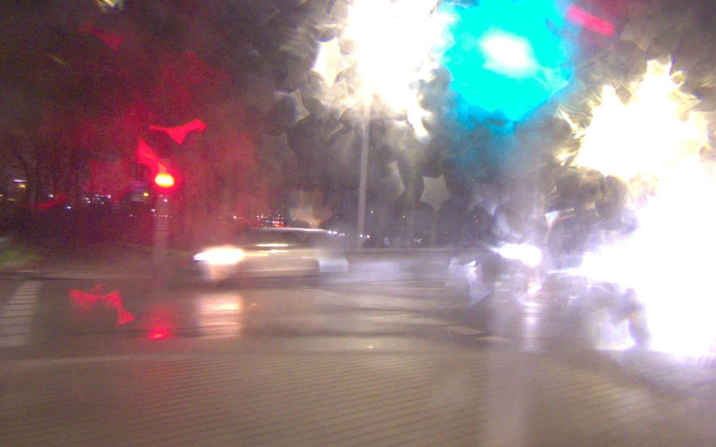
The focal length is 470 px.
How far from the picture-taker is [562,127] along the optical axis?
287cm

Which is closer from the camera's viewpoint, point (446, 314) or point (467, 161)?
point (446, 314)

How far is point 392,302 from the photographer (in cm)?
866

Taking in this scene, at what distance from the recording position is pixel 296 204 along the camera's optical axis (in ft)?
69.6

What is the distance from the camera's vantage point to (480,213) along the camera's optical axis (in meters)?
30.1

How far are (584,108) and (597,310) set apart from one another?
682cm

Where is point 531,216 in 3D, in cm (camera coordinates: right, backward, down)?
(108, -288, -4)

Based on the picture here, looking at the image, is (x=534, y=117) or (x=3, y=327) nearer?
(x=534, y=117)

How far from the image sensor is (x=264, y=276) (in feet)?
38.7

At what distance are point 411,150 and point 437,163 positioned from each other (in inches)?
63.5

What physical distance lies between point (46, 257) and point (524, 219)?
16.6m

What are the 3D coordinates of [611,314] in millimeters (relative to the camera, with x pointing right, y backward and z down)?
(4672, -8357, 1613)

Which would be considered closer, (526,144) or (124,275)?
(526,144)

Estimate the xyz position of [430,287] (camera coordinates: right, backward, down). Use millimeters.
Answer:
(1761, -11316, 1492)

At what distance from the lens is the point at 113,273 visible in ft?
43.9

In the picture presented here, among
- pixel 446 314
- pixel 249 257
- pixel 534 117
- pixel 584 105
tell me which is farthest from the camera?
pixel 249 257

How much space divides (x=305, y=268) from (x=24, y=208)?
42.1m

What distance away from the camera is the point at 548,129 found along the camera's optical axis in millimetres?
2832

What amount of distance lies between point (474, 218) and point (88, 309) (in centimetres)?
3242

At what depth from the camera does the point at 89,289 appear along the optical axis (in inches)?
375

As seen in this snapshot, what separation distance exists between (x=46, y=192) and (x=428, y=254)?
33.9 metres

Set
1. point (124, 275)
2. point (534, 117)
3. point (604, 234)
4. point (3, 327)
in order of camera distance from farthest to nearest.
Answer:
point (604, 234)
point (124, 275)
point (3, 327)
point (534, 117)

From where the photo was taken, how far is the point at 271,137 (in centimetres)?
2039
